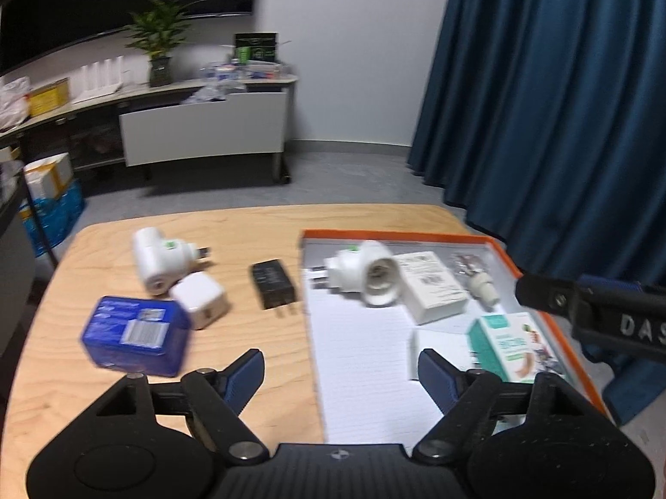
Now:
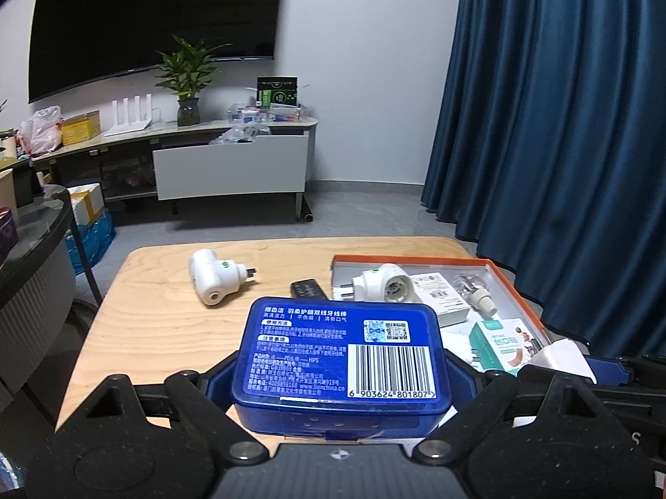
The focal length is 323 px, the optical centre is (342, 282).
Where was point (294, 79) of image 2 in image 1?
[274, 35]
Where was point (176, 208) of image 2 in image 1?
[149, 172]
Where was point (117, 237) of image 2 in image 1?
[87, 208]
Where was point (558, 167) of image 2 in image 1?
[556, 136]
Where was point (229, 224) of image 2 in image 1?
[202, 188]
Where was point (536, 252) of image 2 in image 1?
[529, 222]
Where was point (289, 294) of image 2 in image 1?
[247, 279]
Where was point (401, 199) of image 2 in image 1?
[386, 160]
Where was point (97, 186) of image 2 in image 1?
[65, 156]
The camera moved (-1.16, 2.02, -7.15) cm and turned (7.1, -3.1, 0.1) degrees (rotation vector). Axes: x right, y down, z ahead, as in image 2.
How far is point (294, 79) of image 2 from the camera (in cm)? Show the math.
Match in image 1: (274, 35)
Lens distortion: too large to triangulate
Estimated depth ≈ 120.4 cm
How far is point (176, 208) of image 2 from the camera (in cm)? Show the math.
Match in image 1: (149, 172)
Lens distortion: too large to triangulate
Estimated depth ≈ 131.8 cm
